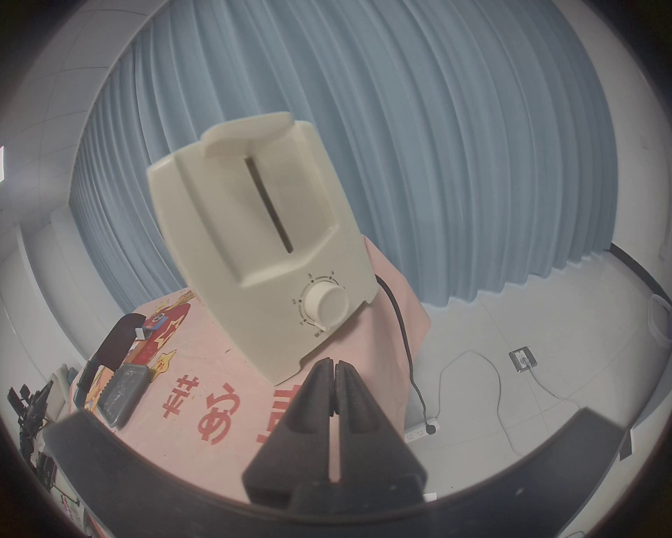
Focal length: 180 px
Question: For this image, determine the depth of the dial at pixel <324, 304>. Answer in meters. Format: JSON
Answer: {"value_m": 0.112}

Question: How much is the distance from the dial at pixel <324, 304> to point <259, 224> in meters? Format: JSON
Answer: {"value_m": 0.063}

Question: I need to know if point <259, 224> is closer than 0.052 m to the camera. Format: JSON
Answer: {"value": false}

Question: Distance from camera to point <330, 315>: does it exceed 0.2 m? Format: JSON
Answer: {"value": false}

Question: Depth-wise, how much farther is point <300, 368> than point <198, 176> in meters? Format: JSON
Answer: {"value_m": 0.049}

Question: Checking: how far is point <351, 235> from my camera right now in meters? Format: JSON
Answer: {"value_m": 0.135}

